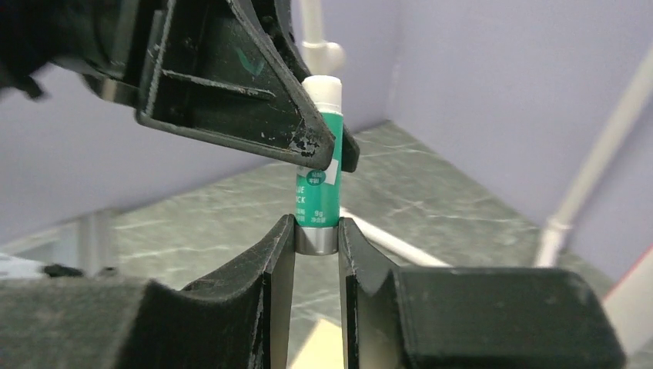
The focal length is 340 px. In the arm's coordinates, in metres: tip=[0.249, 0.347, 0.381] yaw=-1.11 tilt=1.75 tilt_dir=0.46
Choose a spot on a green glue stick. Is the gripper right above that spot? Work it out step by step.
Green glue stick: pixel (318, 182)
Going straight down, the gripper lands at: (319, 224)
Gap right in the image ≈ 0.001 m
Gap up in the image ≈ 0.004 m
Image right, in the arm's axes = (cos(yaw), sin(yaw)) = (cos(-1.11), sin(-1.11)) = (0.445, -0.896)
Image up, in the arm's axes = (-sin(yaw), cos(yaw)) = (0.896, 0.445)
Move = gap right × image right + gap up × image up = 0.001 × (0.445, -0.896) + 0.004 × (0.896, 0.445) = (0.004, 0.001) m
New position = tip + move = (0.249, 0.347) + (0.004, 0.001) = (0.253, 0.348) m
Length of the move = √(0.004² + 0.001²) = 0.004 m
Lined up (within 0.02 m)? 0.004 < 0.02, so yes
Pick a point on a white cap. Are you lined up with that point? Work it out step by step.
White cap: pixel (323, 86)
Going straight down, the gripper lands at: (319, 224)
Gap right in the image ≈ 0.003 m
Gap up in the image ≈ 0.029 m
Image right, in the arm's axes = (cos(yaw), sin(yaw)) = (cos(-1.11), sin(-1.11)) = (0.445, -0.896)
Image up, in the arm's axes = (-sin(yaw), cos(yaw)) = (0.896, 0.445)
Move = gap right × image right + gap up × image up = 0.003 × (0.445, -0.896) + 0.029 × (0.896, 0.445) = (0.027, 0.010) m
New position = tip + move = (0.249, 0.347) + (0.027, 0.010) = (0.276, 0.357) m
Length of the move = √(0.027² + 0.010²) = 0.029 m
Lined up (within 0.02 m)? 0.029 ≥ 0.02, so no
